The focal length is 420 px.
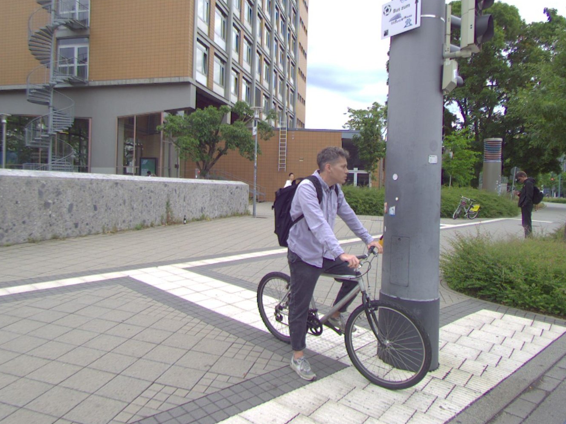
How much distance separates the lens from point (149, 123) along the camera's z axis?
1357 inches

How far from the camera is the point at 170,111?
1103 inches

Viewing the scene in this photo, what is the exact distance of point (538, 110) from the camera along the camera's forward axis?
8990 mm

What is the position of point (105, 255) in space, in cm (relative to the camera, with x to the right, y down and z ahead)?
(-305, 72, 714)

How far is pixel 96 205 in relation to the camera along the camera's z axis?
9.59 meters

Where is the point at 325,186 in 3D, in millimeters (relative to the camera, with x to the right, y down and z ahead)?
(326, -194, 3344)

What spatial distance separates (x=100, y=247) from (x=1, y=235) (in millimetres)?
1790

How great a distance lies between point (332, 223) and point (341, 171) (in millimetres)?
404

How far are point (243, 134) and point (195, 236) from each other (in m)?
15.3

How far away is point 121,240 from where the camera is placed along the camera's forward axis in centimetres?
869

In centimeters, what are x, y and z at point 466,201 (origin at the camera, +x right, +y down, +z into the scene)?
(837, -48, 2002)

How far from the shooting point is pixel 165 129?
76.8 feet

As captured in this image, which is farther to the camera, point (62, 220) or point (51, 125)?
point (51, 125)

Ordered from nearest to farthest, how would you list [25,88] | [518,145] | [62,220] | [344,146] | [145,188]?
[344,146]
[62,220]
[145,188]
[25,88]
[518,145]

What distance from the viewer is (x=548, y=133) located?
10.2 m

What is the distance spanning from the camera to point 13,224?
7.73 metres

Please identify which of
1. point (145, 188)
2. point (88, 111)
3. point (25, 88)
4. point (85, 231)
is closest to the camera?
point (85, 231)

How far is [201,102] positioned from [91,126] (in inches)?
323

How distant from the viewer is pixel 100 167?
28.3 m

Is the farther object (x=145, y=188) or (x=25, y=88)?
(x=25, y=88)

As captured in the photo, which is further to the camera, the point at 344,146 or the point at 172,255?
the point at 172,255

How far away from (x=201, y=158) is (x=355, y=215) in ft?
75.5

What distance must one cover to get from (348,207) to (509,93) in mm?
9201
